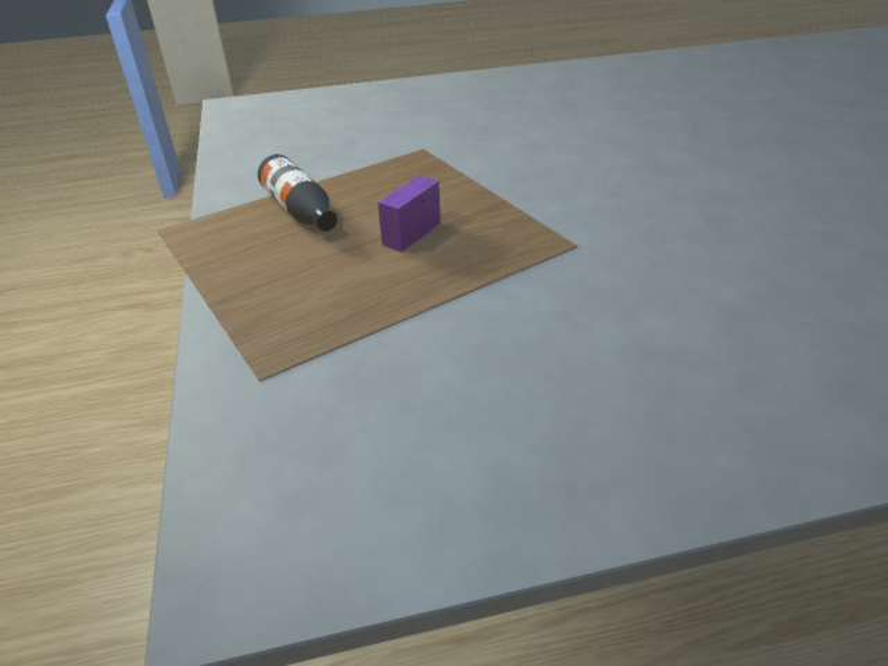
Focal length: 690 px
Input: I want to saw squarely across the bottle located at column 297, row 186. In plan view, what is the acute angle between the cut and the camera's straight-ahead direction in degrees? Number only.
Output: 57
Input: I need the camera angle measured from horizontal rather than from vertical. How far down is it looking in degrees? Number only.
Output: 39
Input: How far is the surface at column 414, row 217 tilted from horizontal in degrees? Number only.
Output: 90
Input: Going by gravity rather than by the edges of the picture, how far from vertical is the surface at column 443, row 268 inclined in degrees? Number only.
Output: 90
